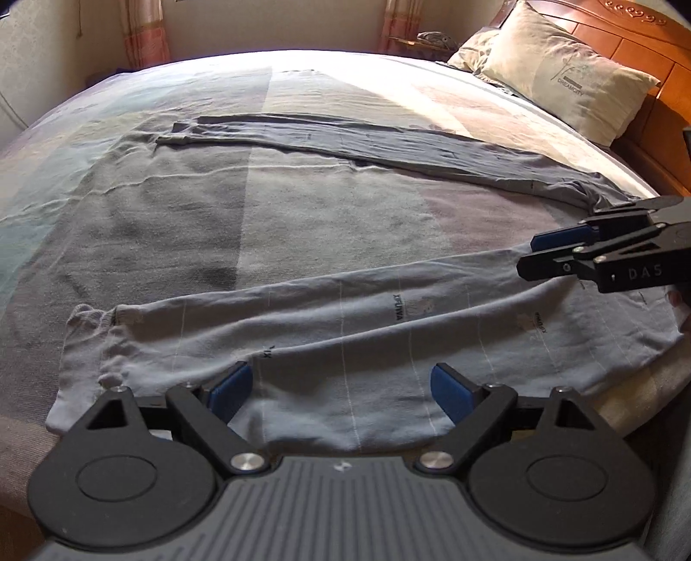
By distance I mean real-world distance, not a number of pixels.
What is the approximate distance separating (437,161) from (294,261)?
0.840 feet

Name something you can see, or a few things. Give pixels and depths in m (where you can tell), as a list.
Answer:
- cuff [87,327]: 0.169 m
- wooden headboard [638,52]
- patchwork bedspread [215,215]: 0.258 m

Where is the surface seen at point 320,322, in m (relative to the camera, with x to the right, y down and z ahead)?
(-0.013, 0.019, 0.197)

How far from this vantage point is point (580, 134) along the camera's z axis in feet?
2.349

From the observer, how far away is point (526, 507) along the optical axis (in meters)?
0.042

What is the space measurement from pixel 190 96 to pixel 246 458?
27.62 inches

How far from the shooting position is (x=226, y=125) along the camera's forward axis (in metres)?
0.397

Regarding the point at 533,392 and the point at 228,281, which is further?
the point at 228,281

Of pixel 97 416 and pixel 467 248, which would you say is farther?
pixel 467 248

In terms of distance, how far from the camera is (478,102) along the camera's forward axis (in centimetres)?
66.0

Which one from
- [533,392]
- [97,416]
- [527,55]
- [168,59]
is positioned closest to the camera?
[97,416]

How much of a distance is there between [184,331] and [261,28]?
253.5 centimetres

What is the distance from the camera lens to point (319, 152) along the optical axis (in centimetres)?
35.3

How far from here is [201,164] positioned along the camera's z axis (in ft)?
1.043

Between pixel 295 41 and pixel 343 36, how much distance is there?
36.7 cm

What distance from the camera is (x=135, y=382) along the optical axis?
6.06 inches

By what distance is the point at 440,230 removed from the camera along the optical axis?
27.6 centimetres

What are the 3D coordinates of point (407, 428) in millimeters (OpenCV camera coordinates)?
(35, 74, 160)
